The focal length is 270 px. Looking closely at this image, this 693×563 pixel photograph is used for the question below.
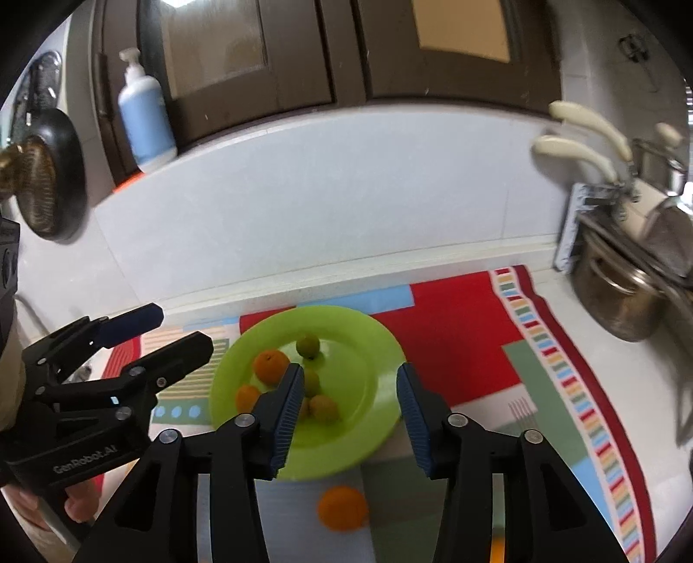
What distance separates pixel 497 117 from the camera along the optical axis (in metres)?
0.233

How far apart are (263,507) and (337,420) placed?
114mm

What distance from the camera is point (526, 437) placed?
6.2 cm

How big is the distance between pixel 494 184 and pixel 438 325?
201 millimetres

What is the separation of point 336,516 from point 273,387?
15.6 cm

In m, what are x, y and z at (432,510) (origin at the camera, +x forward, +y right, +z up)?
(0.161, 0.068, -0.175)

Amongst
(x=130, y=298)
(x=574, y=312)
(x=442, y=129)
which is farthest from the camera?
(x=130, y=298)

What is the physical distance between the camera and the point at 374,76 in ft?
0.811

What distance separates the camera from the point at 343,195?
289 mm

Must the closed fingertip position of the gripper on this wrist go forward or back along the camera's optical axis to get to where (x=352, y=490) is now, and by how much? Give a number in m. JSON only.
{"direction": "forward", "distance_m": 0.036}

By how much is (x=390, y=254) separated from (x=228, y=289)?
8.99 inches

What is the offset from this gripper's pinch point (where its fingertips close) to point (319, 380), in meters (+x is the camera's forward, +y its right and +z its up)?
(0.140, -0.033, -0.050)

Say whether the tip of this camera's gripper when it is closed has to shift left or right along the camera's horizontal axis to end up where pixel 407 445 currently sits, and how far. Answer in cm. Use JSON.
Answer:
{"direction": "right", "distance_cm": 5.1}

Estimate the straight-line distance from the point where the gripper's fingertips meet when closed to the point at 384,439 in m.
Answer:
0.115

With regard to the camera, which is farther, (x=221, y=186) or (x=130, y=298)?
(x=130, y=298)

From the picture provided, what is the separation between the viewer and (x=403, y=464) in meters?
0.199

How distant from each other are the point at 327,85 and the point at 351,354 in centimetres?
33.0

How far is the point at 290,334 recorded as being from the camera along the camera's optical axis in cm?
32.3

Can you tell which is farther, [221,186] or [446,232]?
[446,232]

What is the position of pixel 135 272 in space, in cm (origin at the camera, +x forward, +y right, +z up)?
(30.5, -32.5, 3.9)

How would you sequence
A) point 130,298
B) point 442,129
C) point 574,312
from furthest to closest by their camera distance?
point 130,298 > point 574,312 > point 442,129

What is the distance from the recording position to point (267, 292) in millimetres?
348

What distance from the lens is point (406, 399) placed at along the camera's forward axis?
0.325 ft

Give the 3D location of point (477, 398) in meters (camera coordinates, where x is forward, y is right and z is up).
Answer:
(0.235, 0.128, -0.101)

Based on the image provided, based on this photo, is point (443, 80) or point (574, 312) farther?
point (574, 312)

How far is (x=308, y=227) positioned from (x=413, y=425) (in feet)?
0.879

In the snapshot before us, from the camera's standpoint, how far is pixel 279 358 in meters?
0.268
